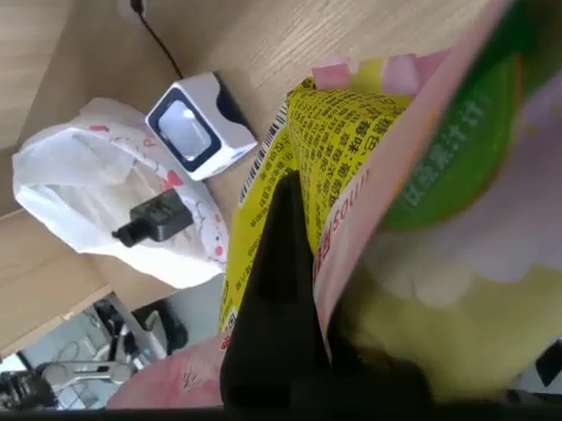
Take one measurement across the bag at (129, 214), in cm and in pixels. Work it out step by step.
Physical size ≈ 31.2 cm
Opposite edges: (52, 127), (193, 286)
Size in the image = sqrt((193 - 52)^2 + (286 - 127)^2) = 213 px
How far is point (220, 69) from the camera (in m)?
0.483
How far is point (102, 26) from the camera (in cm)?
56.8
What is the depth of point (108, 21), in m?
0.557
